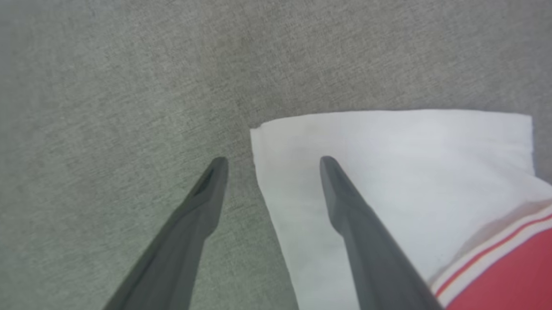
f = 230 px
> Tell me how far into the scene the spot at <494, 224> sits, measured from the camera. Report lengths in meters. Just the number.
0.118
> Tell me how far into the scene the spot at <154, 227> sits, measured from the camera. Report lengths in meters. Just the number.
0.114
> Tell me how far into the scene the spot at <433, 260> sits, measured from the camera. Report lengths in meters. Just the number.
0.119
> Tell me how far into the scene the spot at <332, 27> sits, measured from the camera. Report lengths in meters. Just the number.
0.108
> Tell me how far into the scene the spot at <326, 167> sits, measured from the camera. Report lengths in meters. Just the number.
0.094
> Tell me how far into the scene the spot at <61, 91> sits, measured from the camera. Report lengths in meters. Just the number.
0.109
